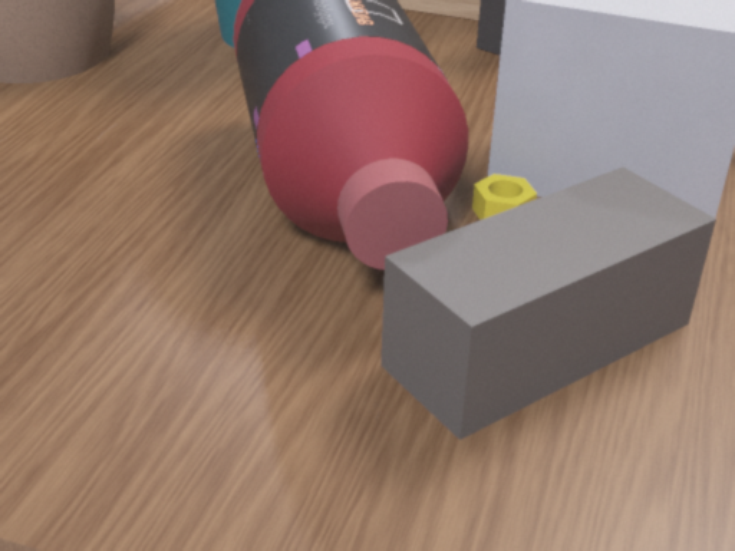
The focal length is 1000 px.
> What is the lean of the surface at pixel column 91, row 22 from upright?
9°
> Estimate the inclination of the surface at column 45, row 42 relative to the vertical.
10°
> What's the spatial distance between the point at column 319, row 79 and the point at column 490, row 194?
8.1 centimeters
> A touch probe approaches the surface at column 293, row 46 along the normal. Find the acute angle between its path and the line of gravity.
36°
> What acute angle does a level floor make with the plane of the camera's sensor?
55°
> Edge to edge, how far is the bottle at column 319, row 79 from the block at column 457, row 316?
0.9 centimeters
